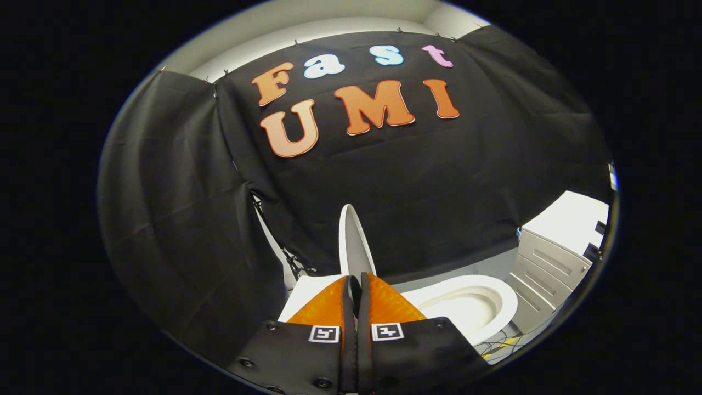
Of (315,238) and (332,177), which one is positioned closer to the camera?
(332,177)

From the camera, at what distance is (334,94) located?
31.77 inches

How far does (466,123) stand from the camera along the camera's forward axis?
2.881ft

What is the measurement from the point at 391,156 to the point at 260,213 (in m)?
0.934

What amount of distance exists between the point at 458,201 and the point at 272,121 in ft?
4.210

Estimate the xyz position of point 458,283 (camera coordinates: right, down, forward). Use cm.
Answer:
(39.0, 34.7, 55.1)

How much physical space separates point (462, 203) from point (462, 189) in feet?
0.378

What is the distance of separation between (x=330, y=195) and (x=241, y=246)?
656mm

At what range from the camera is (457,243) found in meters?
1.199

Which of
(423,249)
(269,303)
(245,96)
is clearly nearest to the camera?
(245,96)

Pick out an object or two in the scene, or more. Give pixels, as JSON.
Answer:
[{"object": "toilet lid", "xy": [354, 241]}]

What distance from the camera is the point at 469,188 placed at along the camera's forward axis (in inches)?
40.15

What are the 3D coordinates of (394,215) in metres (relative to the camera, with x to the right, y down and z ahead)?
(0.230, 0.078, 1.099)

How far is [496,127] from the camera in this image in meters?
0.865

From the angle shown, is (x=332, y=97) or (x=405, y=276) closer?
(x=332, y=97)

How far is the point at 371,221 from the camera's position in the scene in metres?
1.118

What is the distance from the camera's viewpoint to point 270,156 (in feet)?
3.179

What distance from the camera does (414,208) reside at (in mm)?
1079
